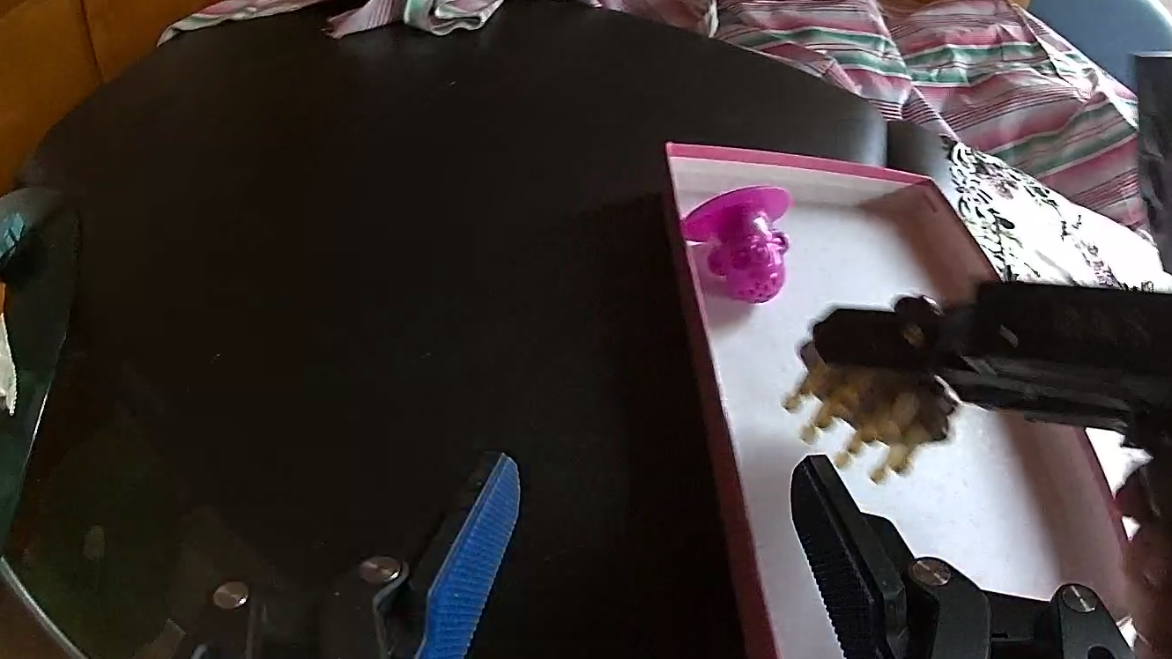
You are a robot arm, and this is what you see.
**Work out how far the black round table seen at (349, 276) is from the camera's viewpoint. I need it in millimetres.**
244 mm.

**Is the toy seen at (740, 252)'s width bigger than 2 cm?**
yep

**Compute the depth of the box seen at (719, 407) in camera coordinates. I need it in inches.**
Around 7.6 in.

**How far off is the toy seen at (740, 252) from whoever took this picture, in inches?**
About 9.8 in.

